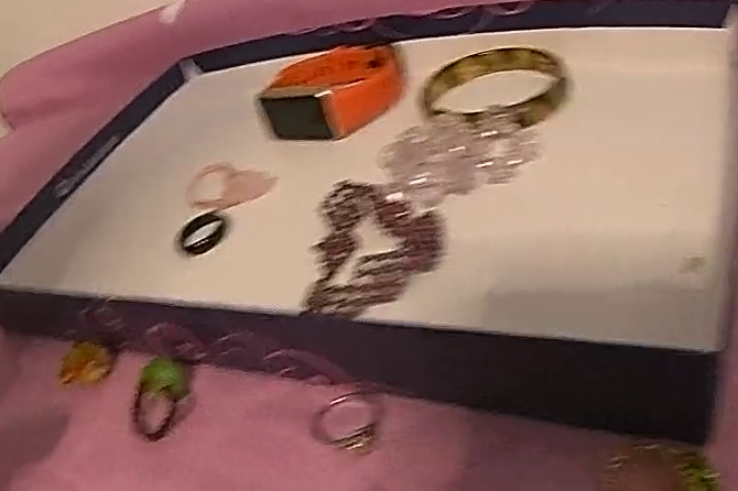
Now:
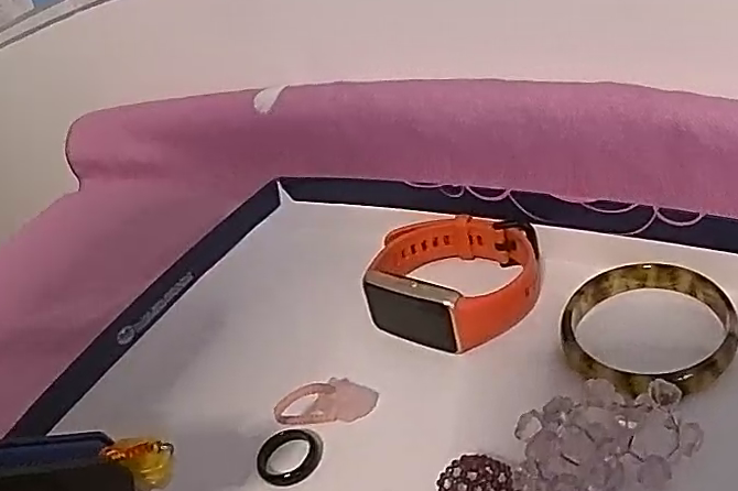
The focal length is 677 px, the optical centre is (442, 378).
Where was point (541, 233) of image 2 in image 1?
[402, 47]
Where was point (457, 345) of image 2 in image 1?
[337, 131]
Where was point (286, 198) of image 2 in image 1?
[193, 72]
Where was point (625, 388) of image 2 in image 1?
[472, 124]
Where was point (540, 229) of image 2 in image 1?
[401, 44]
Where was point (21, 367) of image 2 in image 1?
out of view
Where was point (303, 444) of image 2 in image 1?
[214, 223]
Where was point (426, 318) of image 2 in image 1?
[311, 117]
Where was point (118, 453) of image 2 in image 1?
moved
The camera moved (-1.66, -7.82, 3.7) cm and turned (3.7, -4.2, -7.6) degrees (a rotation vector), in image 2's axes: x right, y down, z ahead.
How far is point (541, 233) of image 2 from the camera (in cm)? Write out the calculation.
In image 1: (402, 47)
Lens distortion: too large to triangulate
Depth by eye ≈ 26.2 cm
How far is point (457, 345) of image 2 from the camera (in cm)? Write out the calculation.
In image 1: (337, 131)
Lens distortion: too large to triangulate
Depth by eye ≈ 23.9 cm
